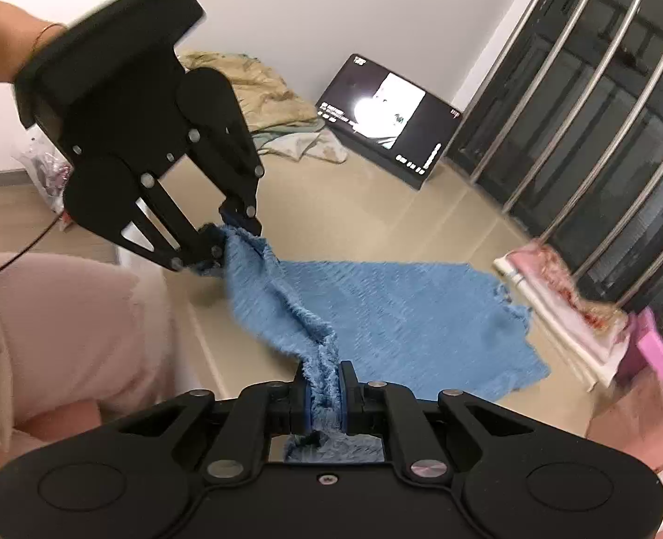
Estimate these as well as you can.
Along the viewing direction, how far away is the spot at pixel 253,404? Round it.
8 cm, roughly.
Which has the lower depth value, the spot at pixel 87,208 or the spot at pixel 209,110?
The spot at pixel 87,208, by the look of it.
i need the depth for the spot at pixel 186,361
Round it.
Maybe 23 cm.
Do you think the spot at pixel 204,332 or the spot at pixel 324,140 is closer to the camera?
Closer: the spot at pixel 204,332
